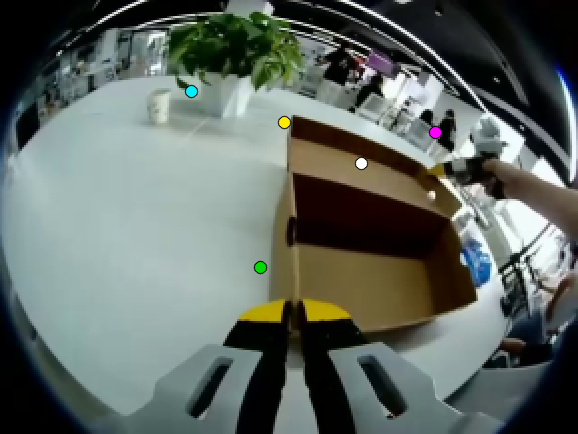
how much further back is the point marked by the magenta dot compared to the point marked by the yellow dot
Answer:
163.9 cm
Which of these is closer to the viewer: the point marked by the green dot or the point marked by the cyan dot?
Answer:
The point marked by the green dot
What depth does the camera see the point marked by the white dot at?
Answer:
31.3 cm
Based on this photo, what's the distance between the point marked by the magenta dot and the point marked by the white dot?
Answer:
300.8 cm
